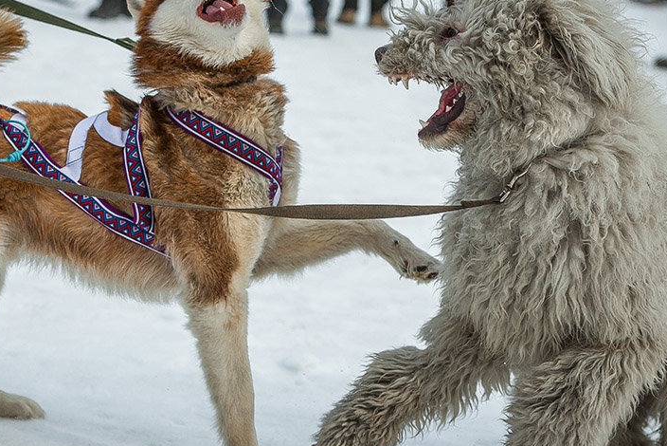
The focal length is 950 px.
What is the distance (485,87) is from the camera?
2.58 m

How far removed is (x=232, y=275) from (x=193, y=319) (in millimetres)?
176

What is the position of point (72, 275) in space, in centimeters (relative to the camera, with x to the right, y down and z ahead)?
(-85, 17, 309)

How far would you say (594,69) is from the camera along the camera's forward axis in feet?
8.06

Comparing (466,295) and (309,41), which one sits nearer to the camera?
(466,295)

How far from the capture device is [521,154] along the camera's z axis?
8.39ft

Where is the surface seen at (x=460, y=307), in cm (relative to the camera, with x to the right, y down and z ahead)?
(37, 25, 278)

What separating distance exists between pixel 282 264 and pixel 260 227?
322 mm

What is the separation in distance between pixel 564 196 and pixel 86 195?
4.55 ft

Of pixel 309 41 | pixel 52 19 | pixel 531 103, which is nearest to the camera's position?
pixel 531 103

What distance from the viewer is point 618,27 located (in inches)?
101

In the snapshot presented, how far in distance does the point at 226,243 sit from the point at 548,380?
100 centimetres

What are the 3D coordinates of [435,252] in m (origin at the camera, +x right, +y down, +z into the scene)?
(0.51, 0.15, 4.80)

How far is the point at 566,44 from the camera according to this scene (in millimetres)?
2469

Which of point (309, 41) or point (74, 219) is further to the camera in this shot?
point (309, 41)

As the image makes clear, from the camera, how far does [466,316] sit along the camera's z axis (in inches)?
110

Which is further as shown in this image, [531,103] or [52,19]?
[52,19]

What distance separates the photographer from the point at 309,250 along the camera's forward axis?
3191mm

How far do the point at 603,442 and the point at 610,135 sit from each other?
0.82m

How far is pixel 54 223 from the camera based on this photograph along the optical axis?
2.94 meters

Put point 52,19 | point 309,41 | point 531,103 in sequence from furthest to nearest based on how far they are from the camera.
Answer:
point 309,41 > point 52,19 > point 531,103

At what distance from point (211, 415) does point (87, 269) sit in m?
0.81

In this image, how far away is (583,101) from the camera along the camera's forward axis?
8.22 feet
